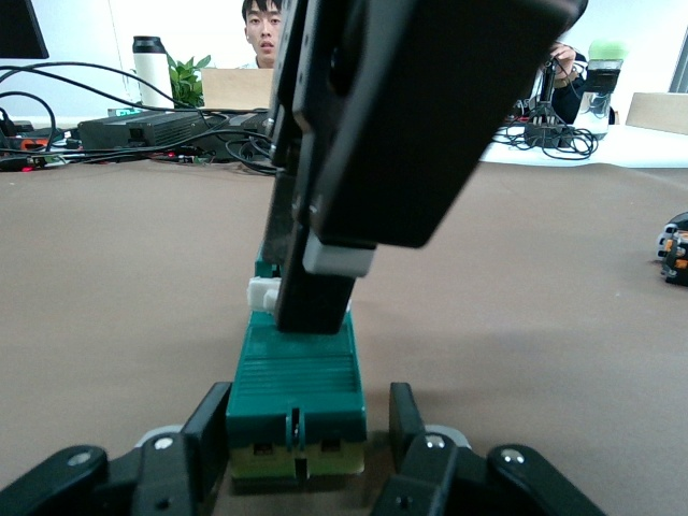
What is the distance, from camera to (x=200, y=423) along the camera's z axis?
0.125m

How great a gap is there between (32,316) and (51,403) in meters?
0.086

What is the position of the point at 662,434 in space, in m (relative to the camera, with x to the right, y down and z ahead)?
(0.120, 0.065, 0.157)

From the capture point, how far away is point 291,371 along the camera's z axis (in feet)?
0.472

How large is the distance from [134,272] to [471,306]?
0.729ft

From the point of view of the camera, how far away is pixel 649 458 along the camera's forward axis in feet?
0.482

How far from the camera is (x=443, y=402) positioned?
0.564ft

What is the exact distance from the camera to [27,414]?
0.164 meters

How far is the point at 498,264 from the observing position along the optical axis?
0.298 meters

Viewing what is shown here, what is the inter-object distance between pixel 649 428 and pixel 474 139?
0.145 m

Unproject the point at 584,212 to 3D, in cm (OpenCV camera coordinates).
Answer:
(23.7, -5.0, 41.4)

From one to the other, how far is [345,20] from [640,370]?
196mm

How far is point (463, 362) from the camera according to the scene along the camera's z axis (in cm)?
19.6

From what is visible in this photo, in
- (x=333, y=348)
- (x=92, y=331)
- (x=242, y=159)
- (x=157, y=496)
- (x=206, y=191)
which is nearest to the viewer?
(x=157, y=496)

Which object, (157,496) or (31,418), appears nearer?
(157,496)

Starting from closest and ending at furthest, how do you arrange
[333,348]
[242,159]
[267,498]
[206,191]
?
[267,498], [333,348], [206,191], [242,159]

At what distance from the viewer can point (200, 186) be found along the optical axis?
19.67 inches

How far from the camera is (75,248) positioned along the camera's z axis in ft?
1.053

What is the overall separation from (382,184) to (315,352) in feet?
0.258

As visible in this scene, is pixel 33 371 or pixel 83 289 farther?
pixel 83 289

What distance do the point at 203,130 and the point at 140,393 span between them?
566mm

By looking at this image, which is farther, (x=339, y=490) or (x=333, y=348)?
(x=333, y=348)

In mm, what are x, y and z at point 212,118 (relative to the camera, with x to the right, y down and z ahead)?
(-232, -248, 715)
